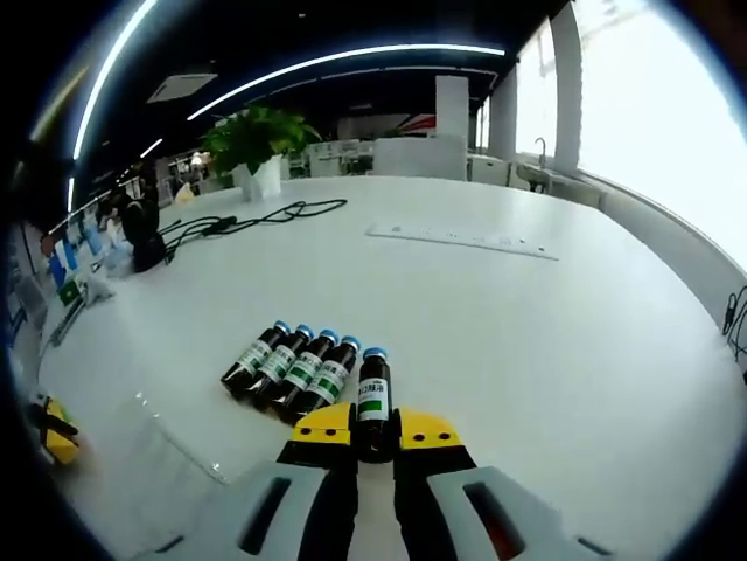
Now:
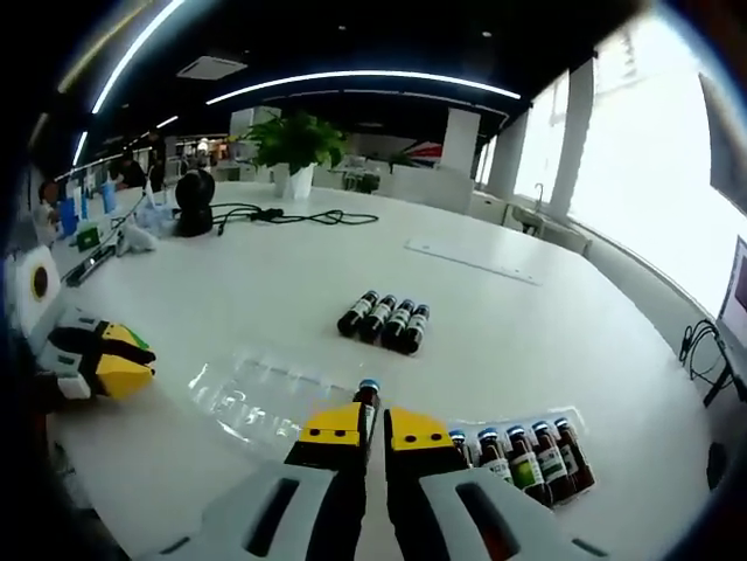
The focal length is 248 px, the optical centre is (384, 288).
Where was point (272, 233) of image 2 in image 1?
[224, 246]
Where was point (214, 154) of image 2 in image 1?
[207, 166]
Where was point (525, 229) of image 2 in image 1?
[533, 187]
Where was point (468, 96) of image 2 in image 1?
[451, 60]
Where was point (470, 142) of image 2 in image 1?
[463, 106]
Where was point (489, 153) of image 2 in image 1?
[485, 115]
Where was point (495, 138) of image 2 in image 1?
[488, 99]
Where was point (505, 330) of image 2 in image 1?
[497, 353]
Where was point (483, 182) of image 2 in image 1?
[484, 146]
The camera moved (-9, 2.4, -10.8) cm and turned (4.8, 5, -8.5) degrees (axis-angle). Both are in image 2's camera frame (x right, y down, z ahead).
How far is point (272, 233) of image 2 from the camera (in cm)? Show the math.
In image 1: (224, 246)
Lens distortion: too large to triangulate
Depth by eye ≈ 45.7 cm
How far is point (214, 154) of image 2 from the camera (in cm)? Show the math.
In image 1: (207, 166)
Lens distortion: too large to triangulate
Depth by eye ≈ 406.5 cm
